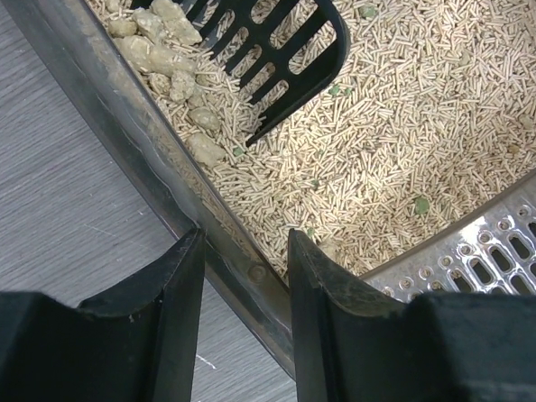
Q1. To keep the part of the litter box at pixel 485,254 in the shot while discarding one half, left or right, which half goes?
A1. Left

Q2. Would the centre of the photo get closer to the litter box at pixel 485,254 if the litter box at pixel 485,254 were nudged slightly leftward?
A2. Yes

